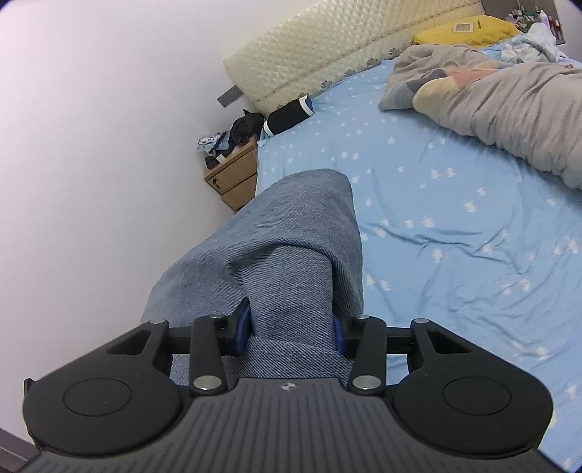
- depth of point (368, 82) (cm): 117.4
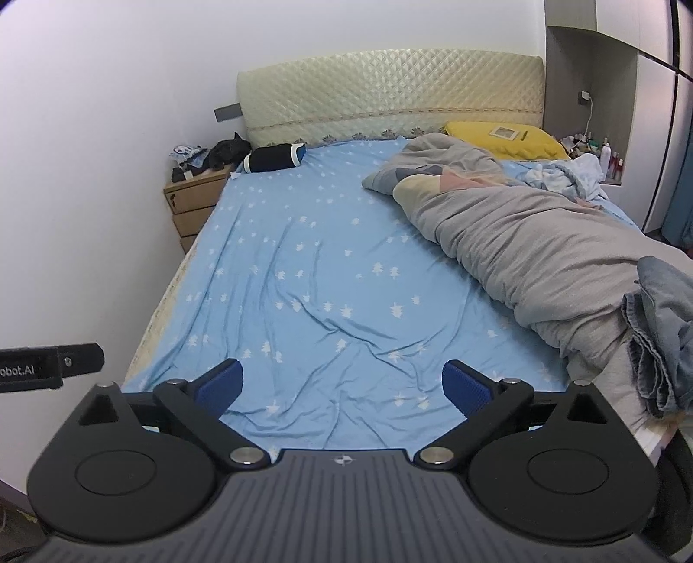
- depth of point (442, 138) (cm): 122.5
